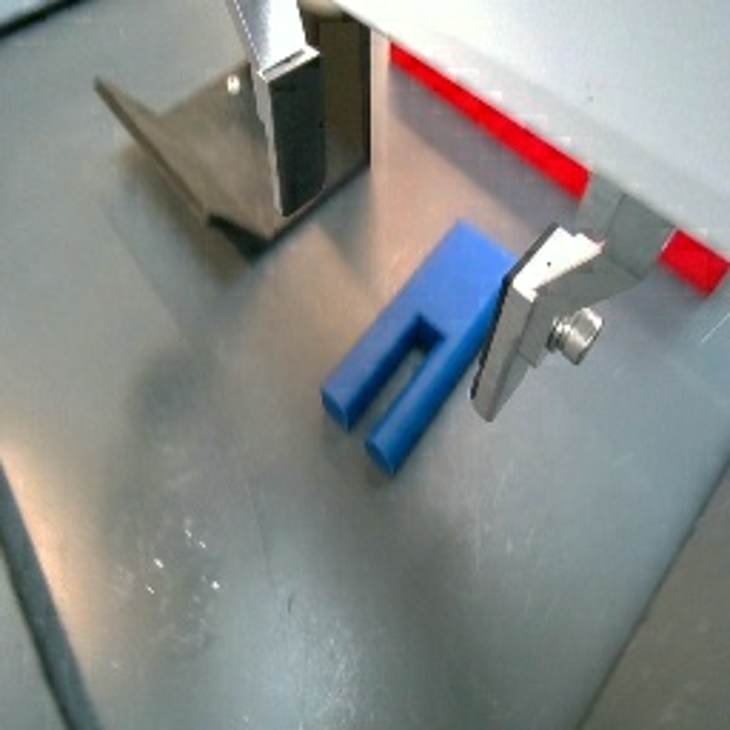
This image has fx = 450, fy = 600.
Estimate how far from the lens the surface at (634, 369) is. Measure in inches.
8.0 in
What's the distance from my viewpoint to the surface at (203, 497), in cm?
18.3 cm
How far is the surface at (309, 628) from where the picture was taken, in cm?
16.0 cm
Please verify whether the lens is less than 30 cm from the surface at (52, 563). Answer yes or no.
yes
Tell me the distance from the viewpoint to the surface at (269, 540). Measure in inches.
6.9 in
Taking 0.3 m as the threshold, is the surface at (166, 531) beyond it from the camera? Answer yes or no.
no
